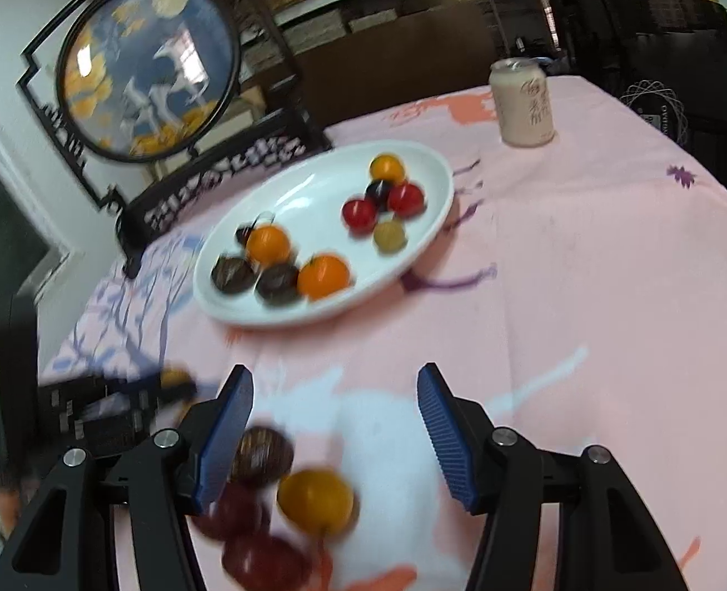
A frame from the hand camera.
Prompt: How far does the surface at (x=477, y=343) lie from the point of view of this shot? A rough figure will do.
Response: ~190 millimeters

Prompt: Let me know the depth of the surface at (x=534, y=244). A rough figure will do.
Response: ~220 millimeters

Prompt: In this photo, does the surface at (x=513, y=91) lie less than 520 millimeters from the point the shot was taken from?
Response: yes

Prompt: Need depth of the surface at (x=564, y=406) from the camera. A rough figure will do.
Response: ~143 millimeters

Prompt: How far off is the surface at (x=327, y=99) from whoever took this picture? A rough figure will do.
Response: ~1054 millimeters

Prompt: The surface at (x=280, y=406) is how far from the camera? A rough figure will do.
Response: ~209 millimeters

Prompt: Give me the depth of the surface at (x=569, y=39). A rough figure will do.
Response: ~1435 millimeters

